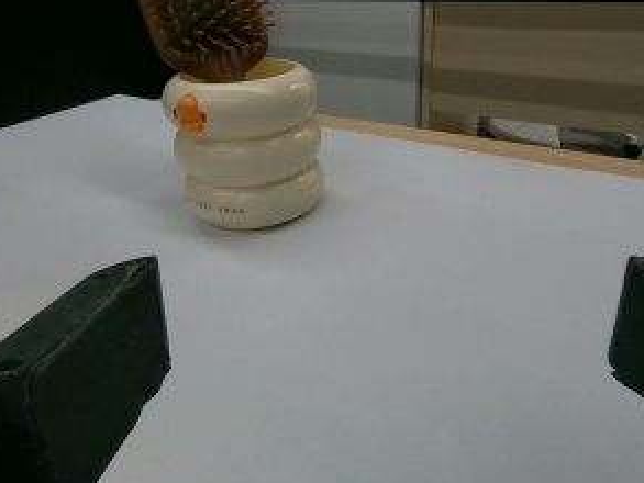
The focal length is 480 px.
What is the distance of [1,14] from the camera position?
38.75 inches

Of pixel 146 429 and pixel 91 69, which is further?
pixel 91 69

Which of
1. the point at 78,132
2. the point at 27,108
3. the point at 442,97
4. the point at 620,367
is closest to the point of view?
the point at 620,367

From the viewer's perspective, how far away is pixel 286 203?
32.6 centimetres

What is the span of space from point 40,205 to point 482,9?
4.257 feet

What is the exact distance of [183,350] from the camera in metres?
0.24

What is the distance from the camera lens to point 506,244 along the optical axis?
298 mm

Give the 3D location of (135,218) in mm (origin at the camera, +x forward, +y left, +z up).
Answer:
(362, 138, 17)

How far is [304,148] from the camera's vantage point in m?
0.32

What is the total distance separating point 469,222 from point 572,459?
18.0cm

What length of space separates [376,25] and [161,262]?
139.9 cm

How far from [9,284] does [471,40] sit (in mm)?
1390

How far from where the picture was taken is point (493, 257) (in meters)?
0.29

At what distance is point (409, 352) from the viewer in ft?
0.73

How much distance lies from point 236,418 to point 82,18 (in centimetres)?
122.2

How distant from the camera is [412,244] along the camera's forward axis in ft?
1.00

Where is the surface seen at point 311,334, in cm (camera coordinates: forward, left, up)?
(24.0, 0.5, -4.7)

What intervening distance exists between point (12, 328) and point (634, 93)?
1433 millimetres

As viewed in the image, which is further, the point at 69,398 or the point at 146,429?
the point at 146,429

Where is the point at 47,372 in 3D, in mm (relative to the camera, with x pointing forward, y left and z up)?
(61, 34, -16)

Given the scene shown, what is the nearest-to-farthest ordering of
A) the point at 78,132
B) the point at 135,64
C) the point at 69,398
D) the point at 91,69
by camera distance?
the point at 69,398
the point at 78,132
the point at 91,69
the point at 135,64

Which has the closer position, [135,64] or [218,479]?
[218,479]

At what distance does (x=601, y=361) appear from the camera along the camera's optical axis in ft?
0.69
